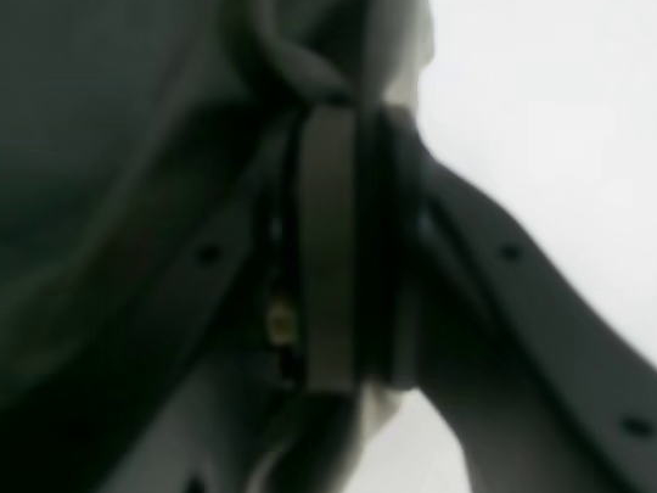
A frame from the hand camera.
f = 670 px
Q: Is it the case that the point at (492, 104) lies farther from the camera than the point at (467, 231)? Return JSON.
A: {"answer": true}
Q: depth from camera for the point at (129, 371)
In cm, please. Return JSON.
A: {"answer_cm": 6.8}
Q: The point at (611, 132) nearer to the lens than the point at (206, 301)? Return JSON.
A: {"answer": false}
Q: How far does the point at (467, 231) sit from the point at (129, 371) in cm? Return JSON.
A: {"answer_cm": 4.4}
